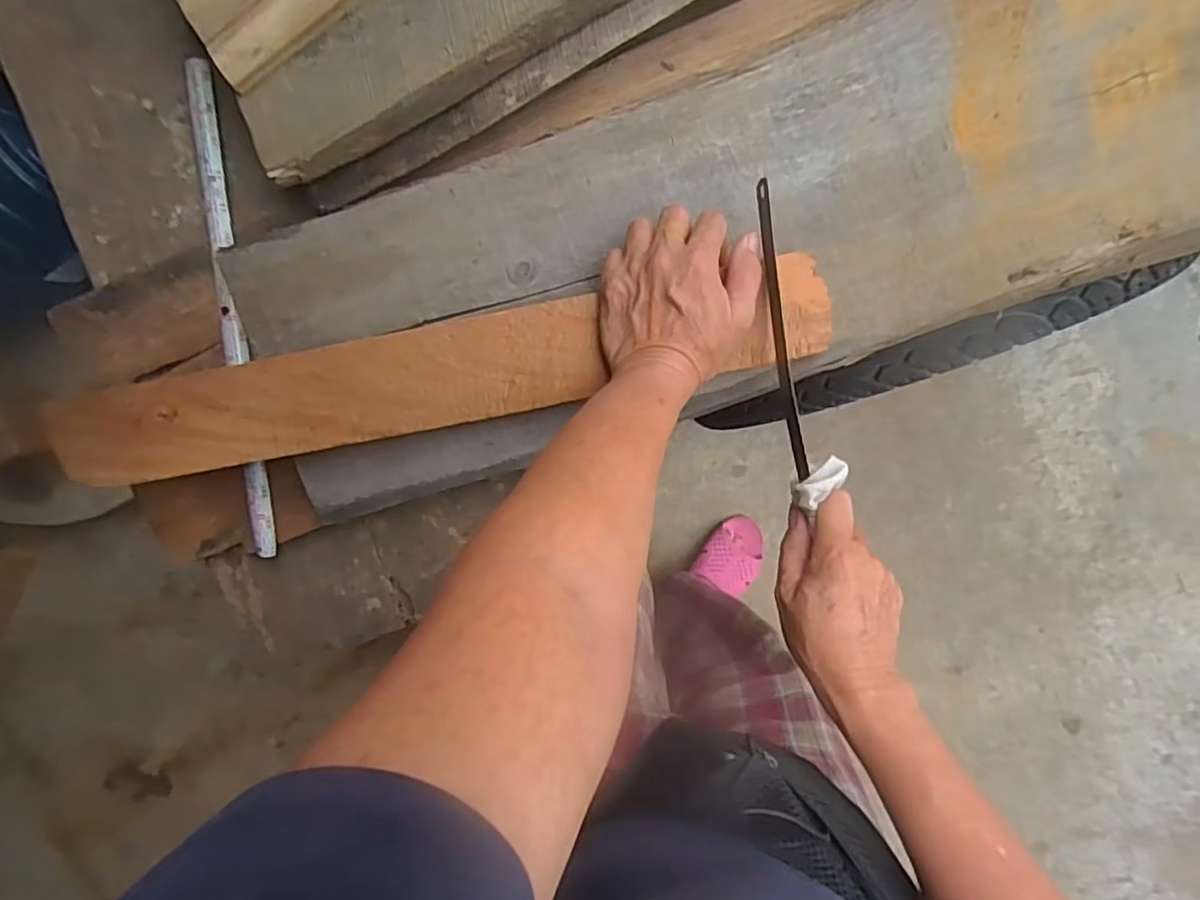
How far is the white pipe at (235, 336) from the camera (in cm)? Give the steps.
Endpoints: (193, 57), (267, 557)
Real size ~ 40.3 cm
Size in pixels = sqrt((267 - 193)**2 + (557 - 57)**2) = 505 px
Focal length ~ 640 px
Distance from the camera = focal length * real size / size in pixels = 640 * 40.3 / 505 = 51.1 cm
